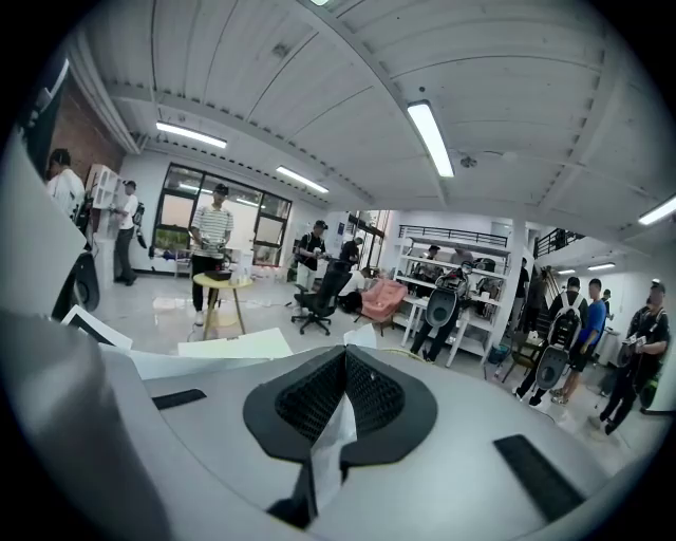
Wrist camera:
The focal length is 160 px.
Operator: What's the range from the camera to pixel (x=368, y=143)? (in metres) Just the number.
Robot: 1.9
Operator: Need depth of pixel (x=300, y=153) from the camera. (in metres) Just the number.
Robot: 2.3
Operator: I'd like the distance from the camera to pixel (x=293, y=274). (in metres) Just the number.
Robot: 4.5
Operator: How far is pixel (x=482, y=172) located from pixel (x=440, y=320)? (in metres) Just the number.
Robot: 2.2
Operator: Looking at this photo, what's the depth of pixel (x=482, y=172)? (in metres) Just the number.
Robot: 1.7
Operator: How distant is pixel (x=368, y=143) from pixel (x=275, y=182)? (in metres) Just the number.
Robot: 2.9
